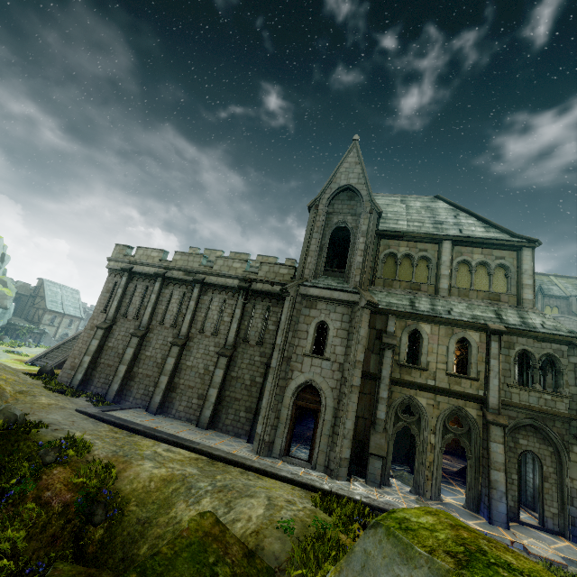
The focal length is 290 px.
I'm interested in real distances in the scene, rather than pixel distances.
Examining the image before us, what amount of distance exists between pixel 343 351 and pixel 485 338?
7.21m

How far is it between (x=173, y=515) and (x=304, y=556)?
442cm

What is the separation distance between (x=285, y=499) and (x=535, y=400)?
12382mm

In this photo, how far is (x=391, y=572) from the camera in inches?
107

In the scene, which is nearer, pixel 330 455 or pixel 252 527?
pixel 252 527

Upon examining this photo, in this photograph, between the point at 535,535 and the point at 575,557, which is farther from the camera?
the point at 535,535

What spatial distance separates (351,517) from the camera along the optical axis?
9.57 metres

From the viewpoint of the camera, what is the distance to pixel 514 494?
12750 mm

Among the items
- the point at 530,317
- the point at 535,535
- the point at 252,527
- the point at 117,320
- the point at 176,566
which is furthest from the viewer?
the point at 117,320

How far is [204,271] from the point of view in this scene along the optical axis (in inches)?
802

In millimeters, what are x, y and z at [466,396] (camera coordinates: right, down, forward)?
(8525, 5158, 13812)

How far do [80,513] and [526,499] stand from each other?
1974cm

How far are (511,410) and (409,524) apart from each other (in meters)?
14.2

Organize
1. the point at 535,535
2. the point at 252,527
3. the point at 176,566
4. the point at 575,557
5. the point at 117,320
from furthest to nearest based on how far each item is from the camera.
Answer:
the point at 117,320
the point at 535,535
the point at 575,557
the point at 252,527
the point at 176,566

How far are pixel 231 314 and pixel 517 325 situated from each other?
16.1 metres

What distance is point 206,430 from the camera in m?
16.3

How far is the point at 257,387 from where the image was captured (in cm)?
1731

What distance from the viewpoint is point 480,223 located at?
19.3 meters

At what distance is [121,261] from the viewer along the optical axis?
22.3m

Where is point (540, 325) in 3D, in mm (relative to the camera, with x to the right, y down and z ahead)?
(12617, 1828, 14445)

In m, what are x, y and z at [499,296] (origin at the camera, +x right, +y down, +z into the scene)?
(12.01, 0.44, 16.39)

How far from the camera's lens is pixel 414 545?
8.98 ft

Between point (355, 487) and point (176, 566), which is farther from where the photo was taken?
point (355, 487)
